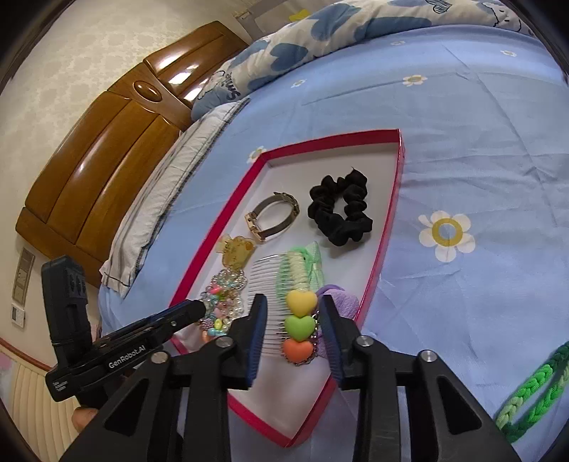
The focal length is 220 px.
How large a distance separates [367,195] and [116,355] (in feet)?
0.803

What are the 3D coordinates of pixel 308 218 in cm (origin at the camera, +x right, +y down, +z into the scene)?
(2.0, -2.7, 22.5)

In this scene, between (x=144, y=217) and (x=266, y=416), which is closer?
(x=266, y=416)

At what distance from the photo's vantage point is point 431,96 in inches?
8.17

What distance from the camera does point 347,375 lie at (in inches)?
2.42

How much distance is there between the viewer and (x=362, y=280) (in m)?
0.158

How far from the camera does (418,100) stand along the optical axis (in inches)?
8.60

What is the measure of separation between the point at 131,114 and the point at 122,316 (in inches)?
35.34

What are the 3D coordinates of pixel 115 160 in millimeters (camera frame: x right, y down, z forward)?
(-751, -362, 670)

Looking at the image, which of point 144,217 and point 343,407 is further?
point 144,217

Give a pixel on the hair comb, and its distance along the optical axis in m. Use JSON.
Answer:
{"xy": [284, 295], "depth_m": 0.159}

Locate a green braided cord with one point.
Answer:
(533, 394)

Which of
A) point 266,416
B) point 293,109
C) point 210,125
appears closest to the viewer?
point 266,416

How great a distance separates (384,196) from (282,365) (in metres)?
0.170

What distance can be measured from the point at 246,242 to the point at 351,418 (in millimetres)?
195

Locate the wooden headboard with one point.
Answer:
(106, 149)

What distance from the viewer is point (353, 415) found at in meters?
0.105

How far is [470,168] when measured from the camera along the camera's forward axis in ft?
0.467

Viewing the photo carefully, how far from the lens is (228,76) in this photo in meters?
0.683

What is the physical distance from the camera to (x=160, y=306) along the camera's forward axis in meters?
0.300
